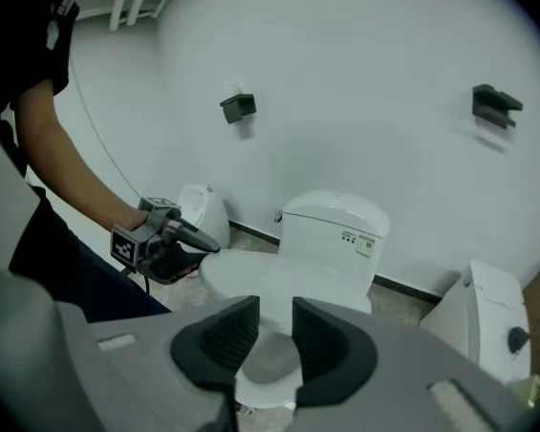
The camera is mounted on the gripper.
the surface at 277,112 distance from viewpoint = 665 millimetres.
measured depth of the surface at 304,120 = 611 millimetres.
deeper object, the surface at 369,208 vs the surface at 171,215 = The surface at 369,208.
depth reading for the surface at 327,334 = 62 millimetres.
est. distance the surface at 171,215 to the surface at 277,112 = 712 millimetres.
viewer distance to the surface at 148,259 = 187 millimetres.
